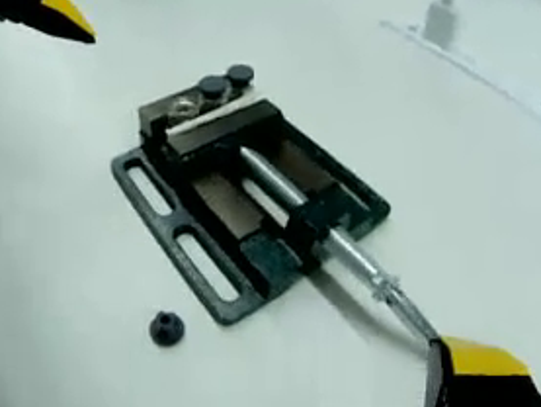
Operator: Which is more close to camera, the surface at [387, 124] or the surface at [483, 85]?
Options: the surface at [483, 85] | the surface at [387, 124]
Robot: the surface at [387, 124]
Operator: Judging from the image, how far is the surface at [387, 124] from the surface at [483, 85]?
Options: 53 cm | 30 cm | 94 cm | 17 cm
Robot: 17 cm
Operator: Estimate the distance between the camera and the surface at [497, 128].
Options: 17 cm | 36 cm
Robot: 36 cm
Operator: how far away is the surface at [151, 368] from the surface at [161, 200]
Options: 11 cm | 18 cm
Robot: 11 cm
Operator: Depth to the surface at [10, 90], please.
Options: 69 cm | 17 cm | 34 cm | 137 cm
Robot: 34 cm
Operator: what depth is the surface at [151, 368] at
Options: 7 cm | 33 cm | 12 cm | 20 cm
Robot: 20 cm
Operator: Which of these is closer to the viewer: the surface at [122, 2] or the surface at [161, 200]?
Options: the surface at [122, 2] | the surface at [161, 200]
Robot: the surface at [161, 200]
